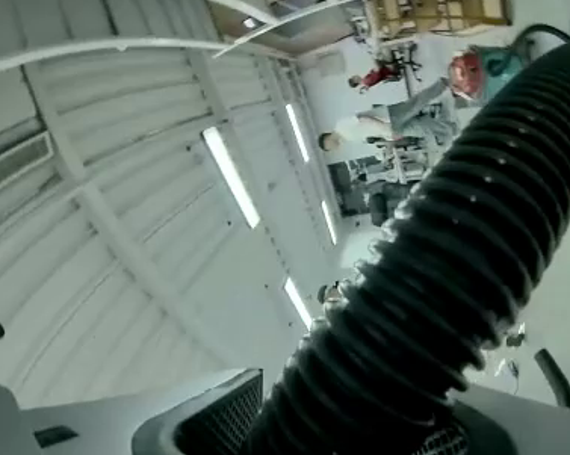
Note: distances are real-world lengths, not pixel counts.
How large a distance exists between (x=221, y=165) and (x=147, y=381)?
2200mm

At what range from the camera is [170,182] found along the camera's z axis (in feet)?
7.572

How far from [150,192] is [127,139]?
1.738 feet

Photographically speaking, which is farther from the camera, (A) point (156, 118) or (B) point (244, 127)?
(B) point (244, 127)

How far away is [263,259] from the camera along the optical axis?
362.2cm

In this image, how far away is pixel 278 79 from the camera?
480.5cm

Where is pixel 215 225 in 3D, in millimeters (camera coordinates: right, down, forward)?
(-854, -27, 2822)

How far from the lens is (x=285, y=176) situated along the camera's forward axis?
4802 mm

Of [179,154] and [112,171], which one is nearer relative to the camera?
[112,171]

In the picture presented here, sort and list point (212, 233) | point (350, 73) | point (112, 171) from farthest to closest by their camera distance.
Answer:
point (350, 73) → point (212, 233) → point (112, 171)

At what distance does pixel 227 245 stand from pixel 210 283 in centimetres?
56.0

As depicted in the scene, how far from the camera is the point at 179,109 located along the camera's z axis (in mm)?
2496

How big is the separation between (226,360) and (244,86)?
4209 millimetres

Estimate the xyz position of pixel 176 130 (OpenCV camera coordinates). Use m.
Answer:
(-1.210, -1.079, 2.426)

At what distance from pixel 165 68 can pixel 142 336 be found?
9.171 ft

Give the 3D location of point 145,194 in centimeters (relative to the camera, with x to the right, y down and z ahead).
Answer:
(-129.5, -33.0, 203.6)

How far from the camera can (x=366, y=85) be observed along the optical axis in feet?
12.430

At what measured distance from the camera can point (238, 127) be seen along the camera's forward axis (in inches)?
138.95

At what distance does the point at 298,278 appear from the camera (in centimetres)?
426.7

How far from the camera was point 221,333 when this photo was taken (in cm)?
256.4

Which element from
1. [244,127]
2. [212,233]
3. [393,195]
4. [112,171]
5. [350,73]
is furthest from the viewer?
[350,73]

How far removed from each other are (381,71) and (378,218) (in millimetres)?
3033

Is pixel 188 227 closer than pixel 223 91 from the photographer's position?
Yes
